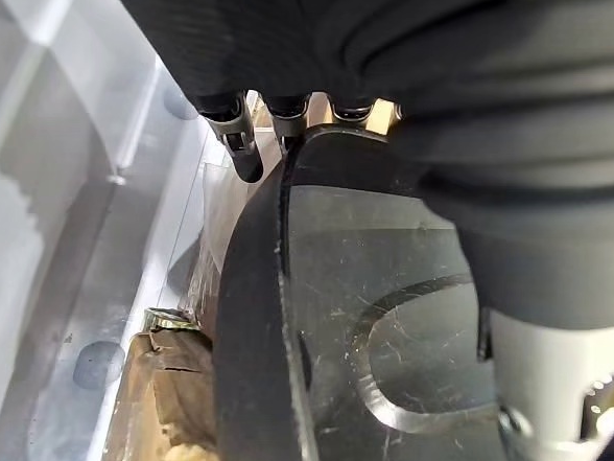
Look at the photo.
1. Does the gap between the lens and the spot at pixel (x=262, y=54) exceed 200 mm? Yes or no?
No.
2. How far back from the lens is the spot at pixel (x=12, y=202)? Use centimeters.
35.4
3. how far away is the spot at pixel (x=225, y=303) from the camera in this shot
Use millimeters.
114
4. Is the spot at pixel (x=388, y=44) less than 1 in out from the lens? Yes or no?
No.
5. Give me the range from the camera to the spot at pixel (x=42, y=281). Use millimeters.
369
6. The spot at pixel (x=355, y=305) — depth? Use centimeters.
19.1
